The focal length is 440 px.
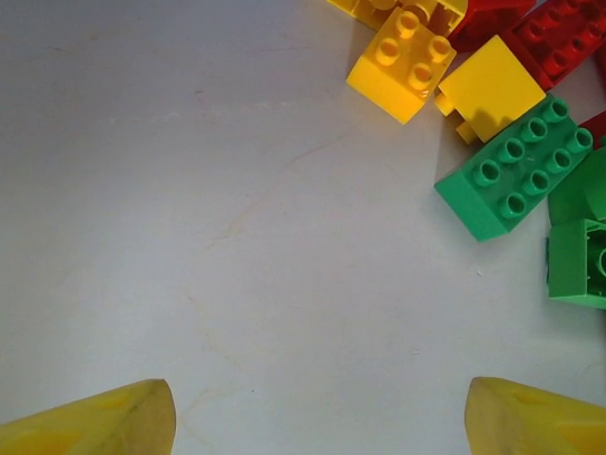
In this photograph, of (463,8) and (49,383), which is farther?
(463,8)

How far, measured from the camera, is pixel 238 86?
0.175 metres

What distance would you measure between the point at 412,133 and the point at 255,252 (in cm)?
8.6

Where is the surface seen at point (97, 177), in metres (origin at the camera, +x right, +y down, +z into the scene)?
(-0.072, -0.017, 0.155)

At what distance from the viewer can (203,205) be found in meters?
0.162

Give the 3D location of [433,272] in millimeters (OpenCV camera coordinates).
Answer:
(53, 18, 176)

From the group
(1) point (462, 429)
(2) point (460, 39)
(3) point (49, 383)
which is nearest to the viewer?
(3) point (49, 383)

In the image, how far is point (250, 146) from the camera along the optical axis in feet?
0.560

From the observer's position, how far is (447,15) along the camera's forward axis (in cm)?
17.2

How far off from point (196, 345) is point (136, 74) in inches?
4.05

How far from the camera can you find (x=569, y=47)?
187mm

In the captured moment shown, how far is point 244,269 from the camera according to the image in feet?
0.524

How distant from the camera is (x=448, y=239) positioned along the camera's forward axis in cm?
18.1

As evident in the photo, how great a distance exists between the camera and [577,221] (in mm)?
174

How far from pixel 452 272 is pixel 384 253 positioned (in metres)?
0.031

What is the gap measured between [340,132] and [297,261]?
0.057m

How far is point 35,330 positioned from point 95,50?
102 mm

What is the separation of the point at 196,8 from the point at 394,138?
0.317 ft

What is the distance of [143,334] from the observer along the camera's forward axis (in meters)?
0.147

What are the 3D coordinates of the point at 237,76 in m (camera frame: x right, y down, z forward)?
(-0.026, -0.060, 0.176)

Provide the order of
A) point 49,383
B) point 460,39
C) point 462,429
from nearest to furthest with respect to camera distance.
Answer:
point 49,383, point 462,429, point 460,39

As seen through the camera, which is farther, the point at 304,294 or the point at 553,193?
the point at 553,193

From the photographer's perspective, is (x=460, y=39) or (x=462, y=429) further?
(x=460, y=39)
